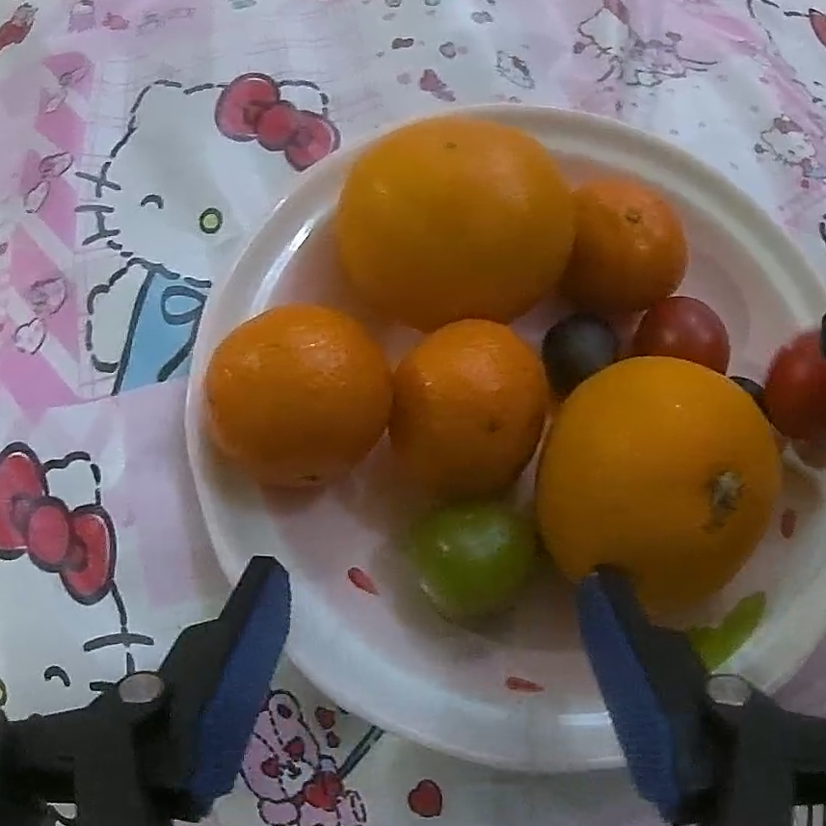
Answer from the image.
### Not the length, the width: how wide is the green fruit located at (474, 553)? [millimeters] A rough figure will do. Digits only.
29

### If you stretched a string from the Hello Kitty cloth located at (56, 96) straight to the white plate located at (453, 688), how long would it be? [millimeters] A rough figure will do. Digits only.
255

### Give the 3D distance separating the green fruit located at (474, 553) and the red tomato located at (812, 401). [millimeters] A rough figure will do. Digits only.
96

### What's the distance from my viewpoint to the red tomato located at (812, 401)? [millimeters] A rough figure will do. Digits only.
132

